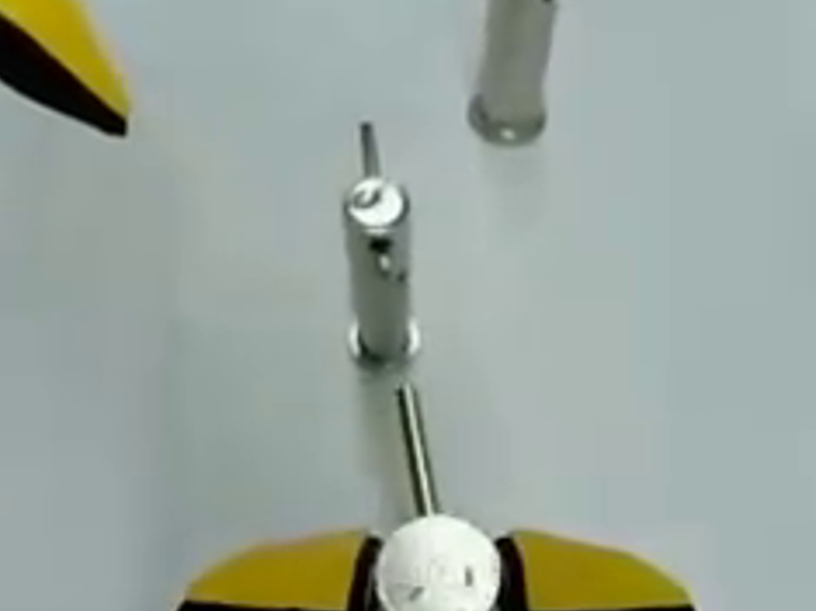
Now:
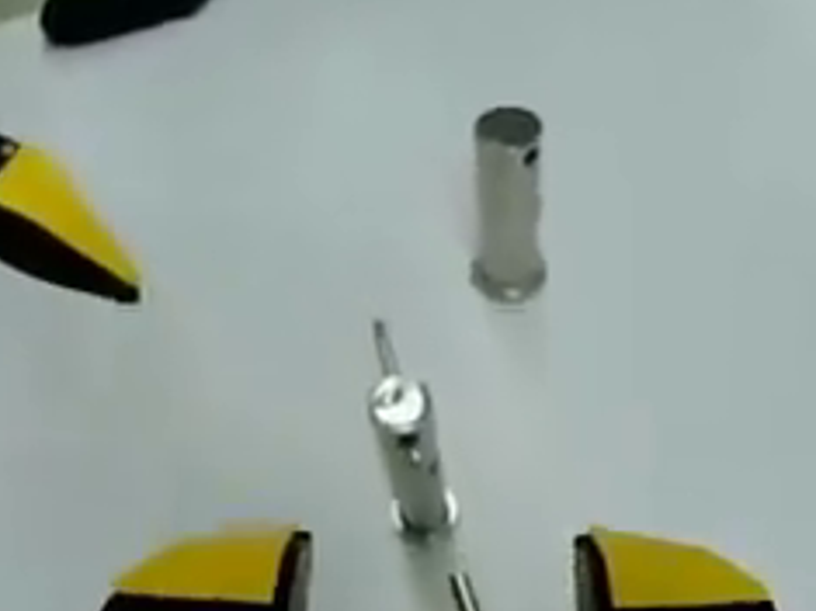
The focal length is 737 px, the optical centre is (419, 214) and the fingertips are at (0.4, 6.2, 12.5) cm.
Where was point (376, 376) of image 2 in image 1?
[357, 177]
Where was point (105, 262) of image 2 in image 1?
[96, 87]
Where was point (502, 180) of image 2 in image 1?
[517, 15]
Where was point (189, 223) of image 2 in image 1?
[188, 44]
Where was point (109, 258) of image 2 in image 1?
[100, 83]
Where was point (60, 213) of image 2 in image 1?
[56, 27]
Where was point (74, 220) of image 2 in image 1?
[69, 36]
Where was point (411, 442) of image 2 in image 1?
[383, 247]
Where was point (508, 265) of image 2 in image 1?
[509, 106]
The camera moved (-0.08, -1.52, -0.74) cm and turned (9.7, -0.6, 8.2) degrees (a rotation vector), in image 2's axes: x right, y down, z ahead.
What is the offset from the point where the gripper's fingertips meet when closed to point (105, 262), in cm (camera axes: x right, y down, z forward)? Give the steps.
In image 1: (96, 87)
Lens distortion: too large to triangulate
Depth ≈ 16.5 cm
Right of the camera ≈ -7.5 cm
Down from the camera ≈ 1.1 cm
From the fingertips = (right, down, depth) − fingertips = (-7.5, 1.1, 16.5) − (0.4, 6.2, 12.5) = (-7.9, -5.1, 4.0) cm
Is that point where the fingertips would close? no
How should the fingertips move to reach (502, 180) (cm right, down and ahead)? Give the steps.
In image 1: (517, 15)
Lens distortion: too large to triangulate
Depth ≈ 21.1 cm
Right of the camera = (x − centre x) × depth ÷ focal length = (502 − 419) × 21.1 ÷ 737 = 2.4 cm
Down from the camera = (y − centre y) × depth ÷ focal length = (180 − 214) × 21.1 ÷ 737 = -1.0 cm
From the fingertips = (right, down, depth) − fingertips = (2.4, -1.0, 21.1) − (0.4, 6.2, 12.5) = (2.0, -7.2, 8.6) cm
Is that point where the fingertips would close? no
